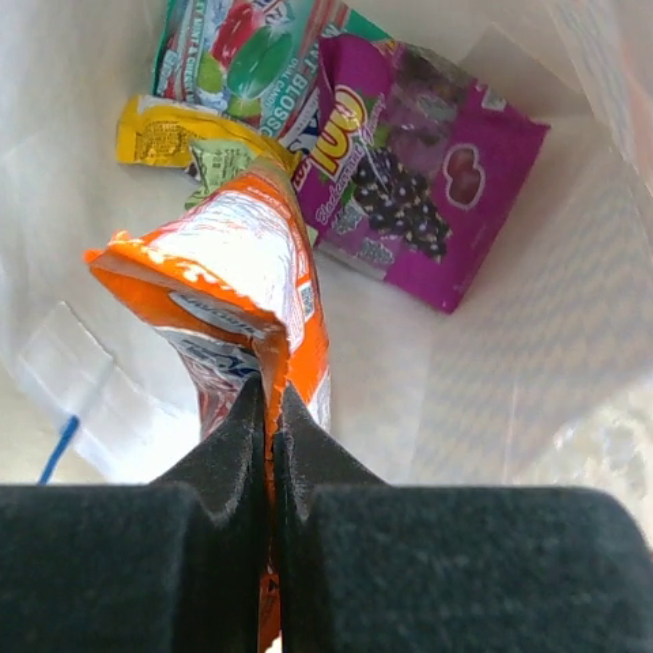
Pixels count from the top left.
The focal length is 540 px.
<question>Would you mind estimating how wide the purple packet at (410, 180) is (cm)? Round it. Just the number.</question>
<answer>12</answer>
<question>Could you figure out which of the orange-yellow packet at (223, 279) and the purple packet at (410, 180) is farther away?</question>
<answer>purple packet</answer>
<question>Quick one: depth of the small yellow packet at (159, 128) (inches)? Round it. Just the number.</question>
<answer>13</answer>
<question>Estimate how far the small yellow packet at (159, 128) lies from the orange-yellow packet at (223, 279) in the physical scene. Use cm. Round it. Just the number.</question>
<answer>26</answer>
